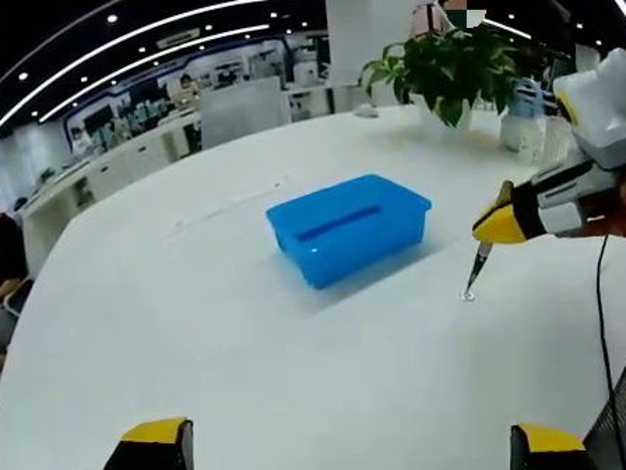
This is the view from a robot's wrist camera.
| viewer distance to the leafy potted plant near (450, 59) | 20.1 in. |
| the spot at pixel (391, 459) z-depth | 6.2 in. |
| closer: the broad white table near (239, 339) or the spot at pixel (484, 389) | The spot at pixel (484, 389). |
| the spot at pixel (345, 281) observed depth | 12.4 in. |
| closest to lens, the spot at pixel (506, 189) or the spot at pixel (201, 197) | The spot at pixel (506, 189). |
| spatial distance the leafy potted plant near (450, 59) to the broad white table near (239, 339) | 25.5 in. |
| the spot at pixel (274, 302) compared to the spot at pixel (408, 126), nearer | The spot at pixel (274, 302). |
